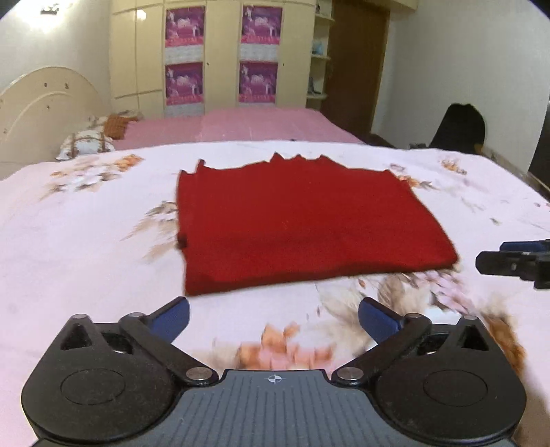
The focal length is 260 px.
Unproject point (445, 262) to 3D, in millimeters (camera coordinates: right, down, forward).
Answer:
(225, 32, 285)

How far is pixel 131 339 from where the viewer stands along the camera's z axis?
0.250 ft

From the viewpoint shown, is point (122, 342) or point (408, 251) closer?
point (122, 342)

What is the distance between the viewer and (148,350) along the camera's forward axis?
0.070m

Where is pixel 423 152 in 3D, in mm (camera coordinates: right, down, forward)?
(452, -261, 656)

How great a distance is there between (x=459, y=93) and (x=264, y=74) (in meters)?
2.035

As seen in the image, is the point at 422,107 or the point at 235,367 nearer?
the point at 235,367

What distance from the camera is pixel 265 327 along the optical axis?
0.710 feet

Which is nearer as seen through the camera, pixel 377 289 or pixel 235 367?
pixel 235 367

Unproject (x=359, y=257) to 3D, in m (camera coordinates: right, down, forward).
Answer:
(0.097, 0.022, 0.285)

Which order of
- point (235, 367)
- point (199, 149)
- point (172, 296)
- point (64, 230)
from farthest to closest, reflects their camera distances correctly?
1. point (199, 149)
2. point (64, 230)
3. point (172, 296)
4. point (235, 367)

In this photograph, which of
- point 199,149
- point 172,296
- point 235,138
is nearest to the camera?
point 172,296

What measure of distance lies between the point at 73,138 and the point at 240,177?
1370 mm

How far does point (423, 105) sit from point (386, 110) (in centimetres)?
74.7

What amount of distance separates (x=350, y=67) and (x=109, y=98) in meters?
2.874

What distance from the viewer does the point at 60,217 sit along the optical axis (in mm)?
311

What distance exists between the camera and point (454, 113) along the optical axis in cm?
180.9

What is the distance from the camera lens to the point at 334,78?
2769mm

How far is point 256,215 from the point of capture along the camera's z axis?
1.096 ft

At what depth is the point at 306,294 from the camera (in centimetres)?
24.9

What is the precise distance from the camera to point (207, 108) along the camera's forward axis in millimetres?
2359

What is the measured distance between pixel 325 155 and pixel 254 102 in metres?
2.285

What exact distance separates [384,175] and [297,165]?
0.571 feet
